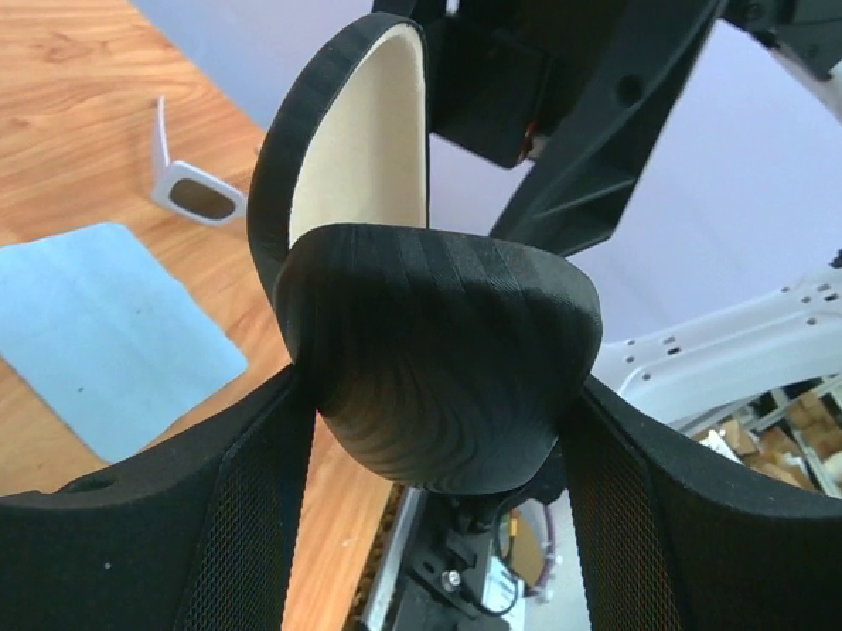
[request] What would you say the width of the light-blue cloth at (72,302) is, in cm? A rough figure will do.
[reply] Close to 14cm.
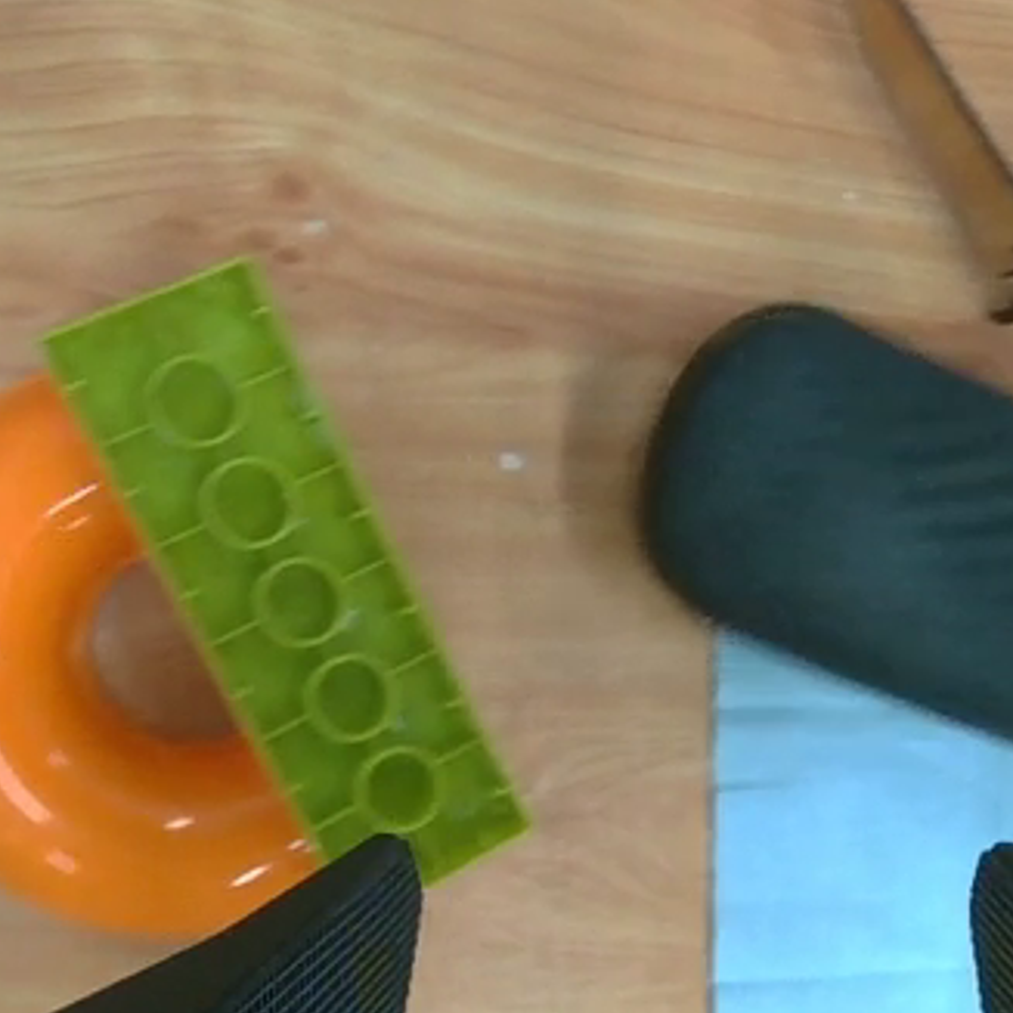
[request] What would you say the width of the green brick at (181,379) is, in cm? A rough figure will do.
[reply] Close to 3cm.
